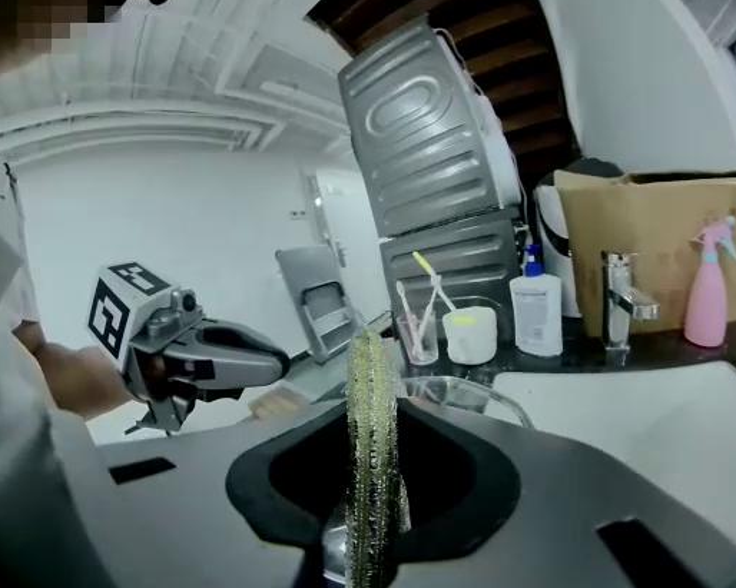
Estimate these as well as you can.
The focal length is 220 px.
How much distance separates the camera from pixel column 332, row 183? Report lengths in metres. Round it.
Close to 2.58 m.
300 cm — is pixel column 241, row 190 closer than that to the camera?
Yep
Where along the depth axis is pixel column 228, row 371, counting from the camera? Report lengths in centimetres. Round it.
It's 16 cm away.
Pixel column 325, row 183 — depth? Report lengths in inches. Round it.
98 in or so.
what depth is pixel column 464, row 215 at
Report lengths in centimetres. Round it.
Maybe 64 cm.
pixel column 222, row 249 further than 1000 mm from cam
Yep
